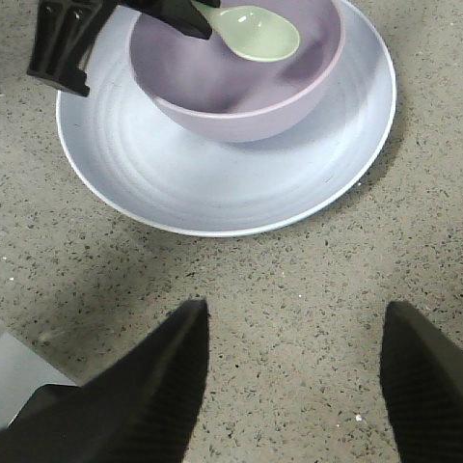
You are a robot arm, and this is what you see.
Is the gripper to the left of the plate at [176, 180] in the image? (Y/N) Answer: N
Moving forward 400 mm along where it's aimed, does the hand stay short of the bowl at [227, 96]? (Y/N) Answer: N
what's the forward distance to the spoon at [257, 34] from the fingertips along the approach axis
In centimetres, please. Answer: 23.6 cm
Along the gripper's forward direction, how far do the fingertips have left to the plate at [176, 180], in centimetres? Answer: 19.1 cm
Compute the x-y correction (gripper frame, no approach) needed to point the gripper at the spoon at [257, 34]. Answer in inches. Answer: 1.0 in left; 2.7 in up
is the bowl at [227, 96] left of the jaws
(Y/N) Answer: Y
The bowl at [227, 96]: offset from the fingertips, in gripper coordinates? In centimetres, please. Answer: 4.6 cm left; 2.9 cm up; 23.9 cm forward
